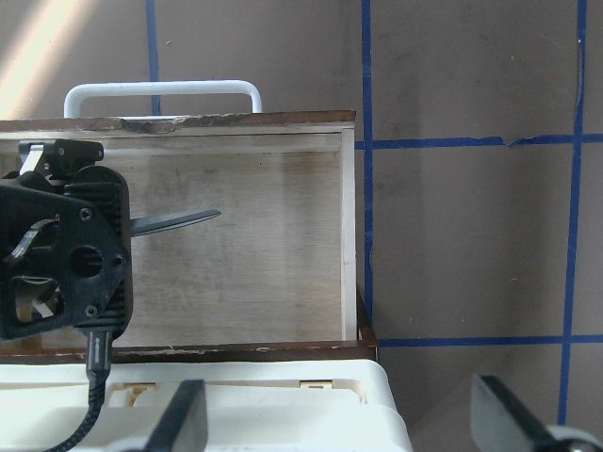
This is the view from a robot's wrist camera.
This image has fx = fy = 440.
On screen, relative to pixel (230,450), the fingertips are higher.
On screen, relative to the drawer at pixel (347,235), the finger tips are lower.
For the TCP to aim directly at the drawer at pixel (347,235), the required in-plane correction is 2.2 centimeters to the right and 3.1 centimeters up.
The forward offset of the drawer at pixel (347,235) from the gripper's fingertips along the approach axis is 19.7 centimeters.
